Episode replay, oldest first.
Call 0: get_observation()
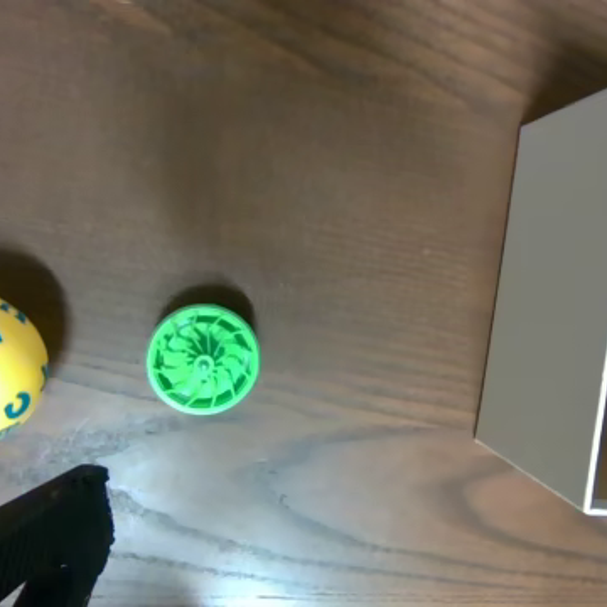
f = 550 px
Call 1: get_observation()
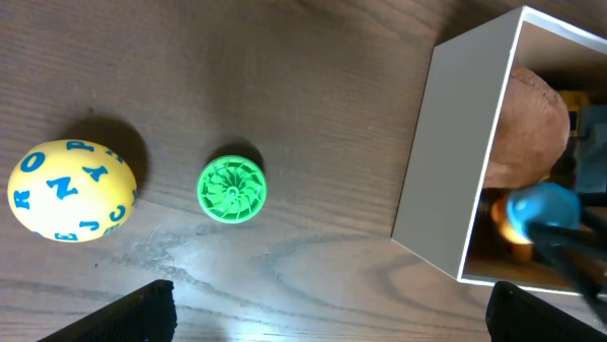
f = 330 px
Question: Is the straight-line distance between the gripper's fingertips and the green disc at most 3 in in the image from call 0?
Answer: No

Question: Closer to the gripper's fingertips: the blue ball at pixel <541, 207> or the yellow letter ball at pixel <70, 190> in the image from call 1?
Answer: yellow letter ball

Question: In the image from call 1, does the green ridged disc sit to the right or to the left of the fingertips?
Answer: left

